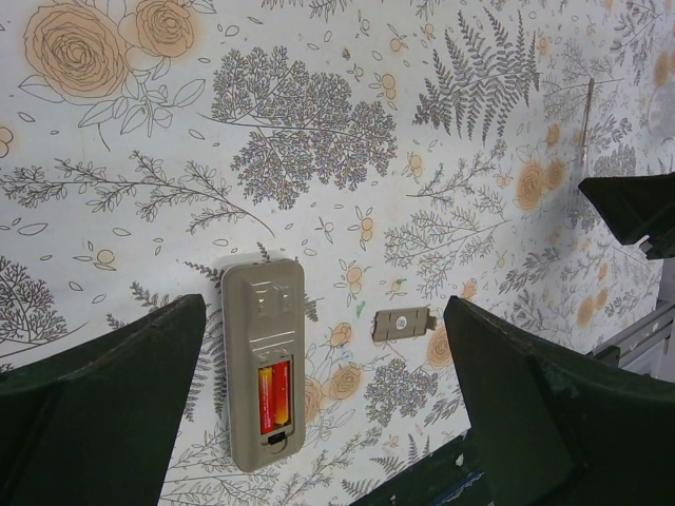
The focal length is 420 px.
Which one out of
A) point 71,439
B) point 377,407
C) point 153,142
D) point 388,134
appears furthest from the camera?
point 377,407

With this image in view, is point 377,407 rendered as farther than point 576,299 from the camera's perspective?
No

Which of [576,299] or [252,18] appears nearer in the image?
[252,18]

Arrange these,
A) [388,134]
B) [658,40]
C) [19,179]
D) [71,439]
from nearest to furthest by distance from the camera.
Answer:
[71,439]
[19,179]
[388,134]
[658,40]

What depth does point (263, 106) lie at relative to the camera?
9.07 inches

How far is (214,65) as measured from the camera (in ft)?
0.695

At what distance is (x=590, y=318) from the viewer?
1.702 ft

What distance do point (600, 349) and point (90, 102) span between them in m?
0.636

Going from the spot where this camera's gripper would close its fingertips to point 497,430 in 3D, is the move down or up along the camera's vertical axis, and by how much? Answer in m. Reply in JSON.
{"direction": "down", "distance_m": 0.027}

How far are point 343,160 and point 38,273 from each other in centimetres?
17.7

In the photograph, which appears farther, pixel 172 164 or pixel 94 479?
pixel 172 164

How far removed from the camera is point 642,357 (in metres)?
0.653

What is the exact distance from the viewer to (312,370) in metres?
0.287

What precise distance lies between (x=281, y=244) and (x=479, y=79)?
0.208m

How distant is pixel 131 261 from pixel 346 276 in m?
0.137

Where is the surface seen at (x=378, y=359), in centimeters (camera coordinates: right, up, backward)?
(3.8, -8.0, -32.2)

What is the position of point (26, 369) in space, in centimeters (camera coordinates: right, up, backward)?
(-6.0, -2.3, -8.2)

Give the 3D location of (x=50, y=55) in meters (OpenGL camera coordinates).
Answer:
(-0.119, 0.086, -0.174)

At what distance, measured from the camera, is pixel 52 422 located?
6.8cm

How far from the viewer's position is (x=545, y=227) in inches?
16.45

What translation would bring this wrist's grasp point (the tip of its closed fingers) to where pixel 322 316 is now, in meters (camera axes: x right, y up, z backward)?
(-0.003, -0.023, -0.134)

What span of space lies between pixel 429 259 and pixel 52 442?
0.293 m

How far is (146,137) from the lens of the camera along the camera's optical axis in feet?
0.660

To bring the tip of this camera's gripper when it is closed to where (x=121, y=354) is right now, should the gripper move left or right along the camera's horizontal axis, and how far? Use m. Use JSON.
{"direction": "left", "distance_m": 0.045}

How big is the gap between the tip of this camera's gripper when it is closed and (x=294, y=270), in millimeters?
97

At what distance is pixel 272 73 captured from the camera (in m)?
0.230

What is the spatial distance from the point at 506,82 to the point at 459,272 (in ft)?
0.533
